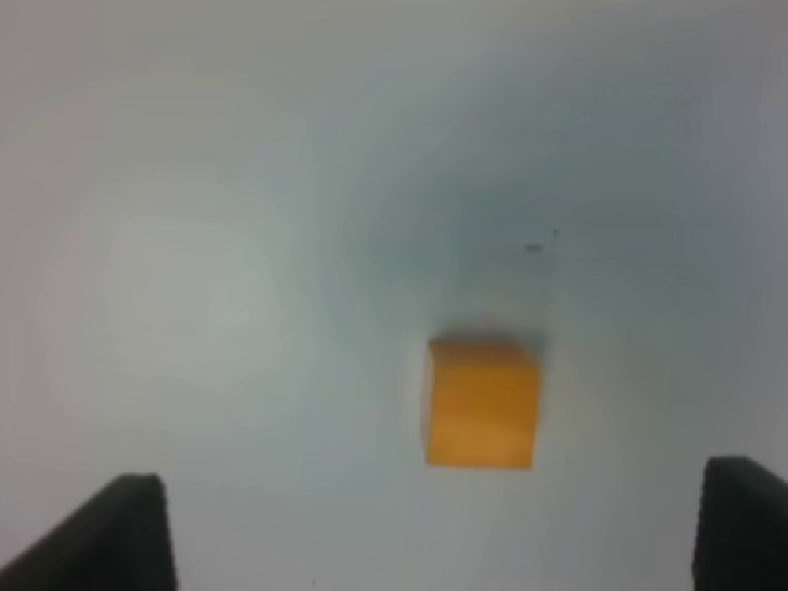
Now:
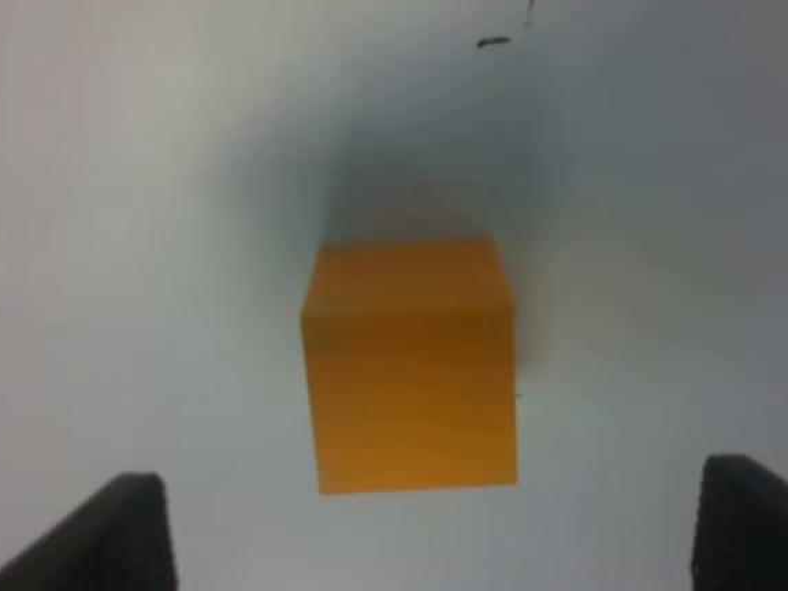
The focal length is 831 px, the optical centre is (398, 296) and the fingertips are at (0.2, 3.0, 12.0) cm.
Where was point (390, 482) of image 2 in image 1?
[464, 460]
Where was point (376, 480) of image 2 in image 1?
[457, 458]
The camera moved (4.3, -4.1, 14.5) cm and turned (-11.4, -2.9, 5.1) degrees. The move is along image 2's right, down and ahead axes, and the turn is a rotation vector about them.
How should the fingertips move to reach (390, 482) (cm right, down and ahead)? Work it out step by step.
Same point in image 1: (464, 460)
Lens distortion: small
With the camera's turn undone = (464, 460) rotated by (11.4, 2.9, -5.1) degrees = (512, 285)
Disparity in y = 285 - 482 = -197 px
Pixels from centre = 285 - 296 = -11 px
Depth = (focal length × move down - pixels from centre × move ahead) / disparity = (831 × (-4.1) - (-11) × 14.5) / (-197) = (-3407.1 - (-159.5)) / (-197) = -3247.6 / (-197) = 16.5 cm
Right of the camera = (x - centre x) × depth / focal length = (390 - 398) × 16.5 / 831 = -0.2 cm
Down from the camera = (y - centre y) × depth / focal length = (482 - 296) × 16.5 / 831 = 3.7 cm
Offset = (right, down, depth) - fingertips = (-0.2, 3.7, 16.5) - (0.2, 3.0, 12.0) = (-0.4, 0.7, 4.5) cm
Is that point where the fingertips would close? no
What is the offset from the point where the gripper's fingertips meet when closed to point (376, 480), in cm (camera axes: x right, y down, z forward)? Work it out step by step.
Same point in image 1: (457, 458)
Lens distortion: small
With the camera's turn undone = (457, 458) rotated by (11.4, 2.9, -5.1) degrees = (505, 284)
Disparity in y = 284 - 480 = -196 px
Pixels from centre = 284 - 296 = -12 px
Depth = (focal length × move down - pixels from centre × move ahead) / disparity = (831 × (-4.1) - (-12) × 14.5) / (-196) = (-3407.1 - (-174)) / (-196) = -3233.1 / (-196) = 16.5 cm
Right of the camera = (x - centre x) × depth / focal length = (376 - 398) × 16.5 / 831 = -0.4 cm
Down from the camera = (y - centre y) × depth / focal length = (480 - 296) × 16.5 / 831 = 3.7 cm
Offset = (right, down, depth) - fingertips = (-0.4, 3.7, 16.5) - (0.2, 3.0, 12.0) = (-0.6, 0.7, 4.5) cm
Is that point where the fingertips would close? no
